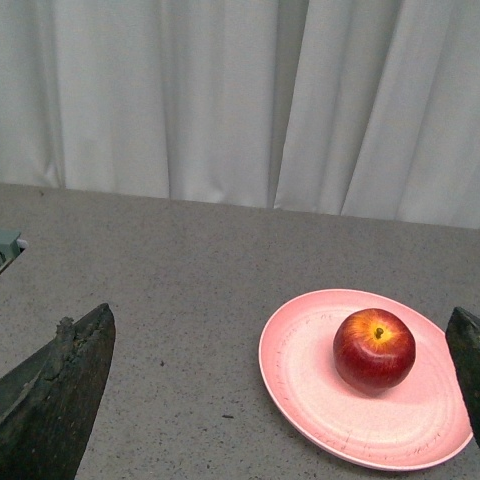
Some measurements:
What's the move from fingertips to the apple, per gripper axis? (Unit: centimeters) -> 11.8 cm right; 21.0 cm down; 20.3 cm forward
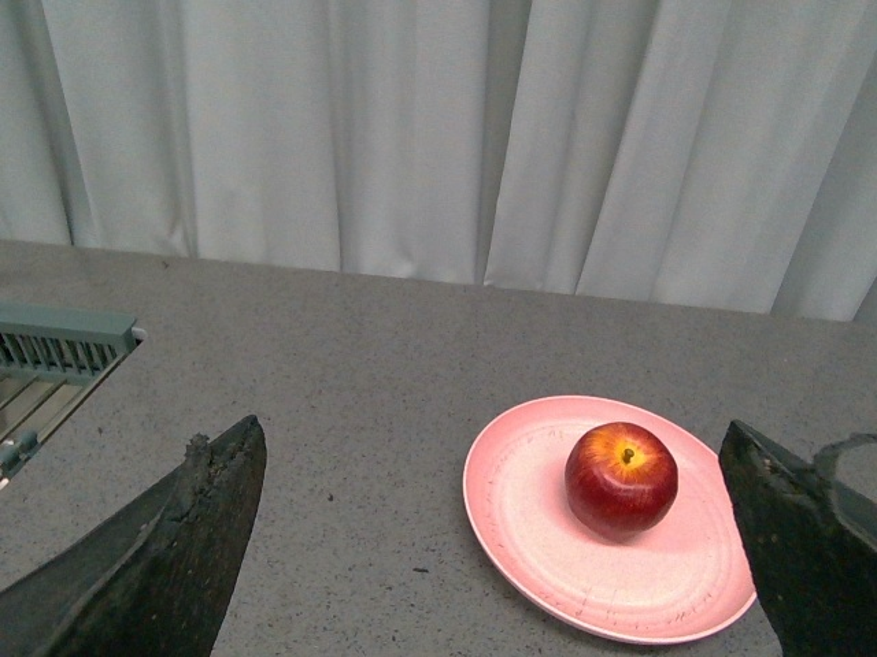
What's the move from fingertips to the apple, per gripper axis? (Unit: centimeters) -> 11.8 cm right; 20.9 cm down; 20.3 cm forward
